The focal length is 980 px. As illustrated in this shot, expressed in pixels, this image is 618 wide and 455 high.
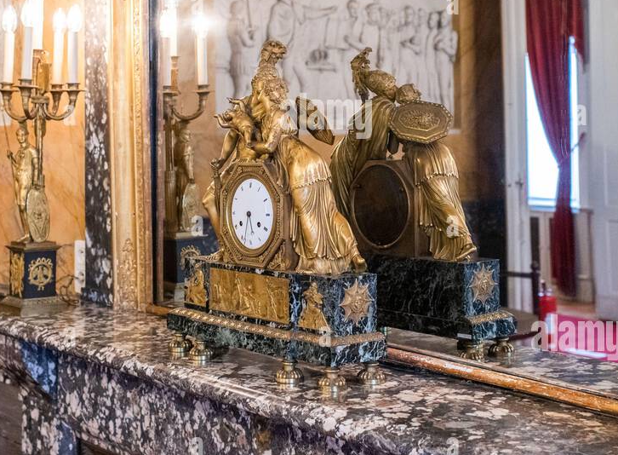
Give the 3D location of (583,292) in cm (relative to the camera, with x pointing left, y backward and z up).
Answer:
(-67, -240, -16)

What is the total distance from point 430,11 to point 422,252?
69 centimetres

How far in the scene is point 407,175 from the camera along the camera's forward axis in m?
2.85

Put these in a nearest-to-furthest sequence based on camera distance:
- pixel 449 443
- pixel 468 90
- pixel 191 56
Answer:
pixel 449 443 → pixel 468 90 → pixel 191 56

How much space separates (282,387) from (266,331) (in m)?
0.16

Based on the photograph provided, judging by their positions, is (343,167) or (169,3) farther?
(169,3)

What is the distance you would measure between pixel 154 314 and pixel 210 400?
2.88ft

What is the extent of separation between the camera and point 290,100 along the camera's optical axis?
3154 millimetres

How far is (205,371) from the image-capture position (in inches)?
118

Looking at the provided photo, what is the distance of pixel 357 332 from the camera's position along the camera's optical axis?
2714mm

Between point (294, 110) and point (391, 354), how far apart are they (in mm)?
840

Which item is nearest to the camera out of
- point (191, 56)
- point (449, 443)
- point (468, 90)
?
point (449, 443)

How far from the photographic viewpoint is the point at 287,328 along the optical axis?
276 cm

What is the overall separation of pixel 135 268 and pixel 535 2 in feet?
6.90

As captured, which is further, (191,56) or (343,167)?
(191,56)

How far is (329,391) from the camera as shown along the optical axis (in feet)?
8.68

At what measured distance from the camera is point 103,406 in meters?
3.55

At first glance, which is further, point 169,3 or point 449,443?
point 169,3

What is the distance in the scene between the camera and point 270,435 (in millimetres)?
2850

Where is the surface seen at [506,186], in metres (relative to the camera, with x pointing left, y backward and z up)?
(-0.52, -2.56, 0.11)

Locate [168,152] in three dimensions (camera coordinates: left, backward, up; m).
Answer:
(0.55, -3.81, 0.29)

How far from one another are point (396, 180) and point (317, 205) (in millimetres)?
296

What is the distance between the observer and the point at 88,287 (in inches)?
165
